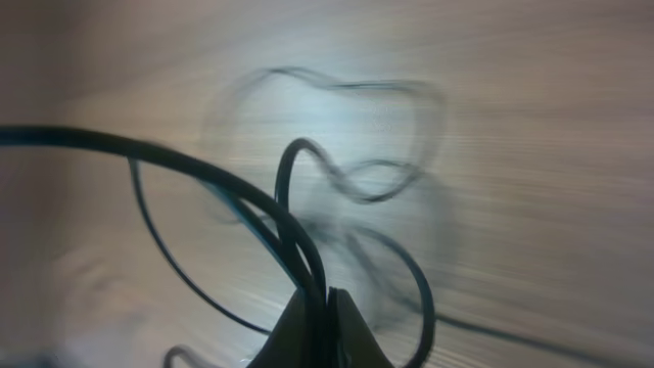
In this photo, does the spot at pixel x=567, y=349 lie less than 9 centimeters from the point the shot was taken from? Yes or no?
No.
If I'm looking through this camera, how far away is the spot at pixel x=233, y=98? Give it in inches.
About 15.4 inches from the camera.
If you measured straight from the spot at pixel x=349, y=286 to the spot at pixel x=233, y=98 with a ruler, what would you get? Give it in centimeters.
About 25.1 centimeters apart.
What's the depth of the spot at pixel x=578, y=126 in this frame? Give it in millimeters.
The camera is 212 millimeters from the spot at pixel x=578, y=126.
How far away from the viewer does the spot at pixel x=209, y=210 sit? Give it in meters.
Estimated at 0.413 meters.
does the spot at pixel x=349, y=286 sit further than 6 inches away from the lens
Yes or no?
Yes.
